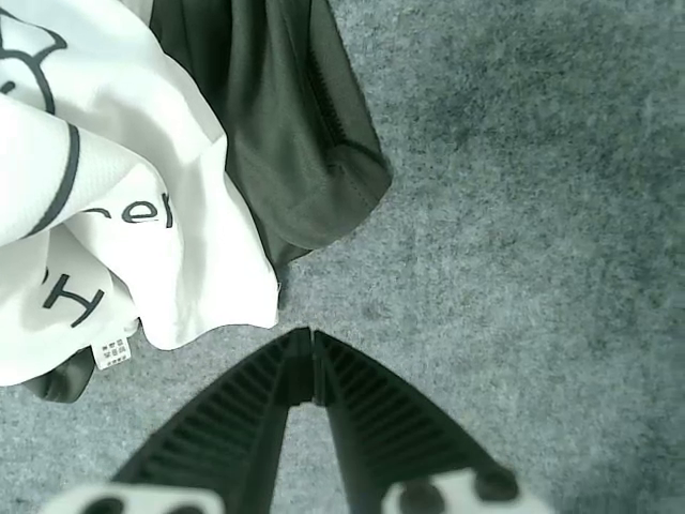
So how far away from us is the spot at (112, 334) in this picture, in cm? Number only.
16.8
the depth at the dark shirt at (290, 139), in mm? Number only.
160
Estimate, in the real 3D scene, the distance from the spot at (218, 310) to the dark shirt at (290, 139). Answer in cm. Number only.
6.9
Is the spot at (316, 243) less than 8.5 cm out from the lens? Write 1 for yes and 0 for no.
0
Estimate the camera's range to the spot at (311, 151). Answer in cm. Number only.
15.9
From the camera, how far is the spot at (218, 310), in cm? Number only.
18.2
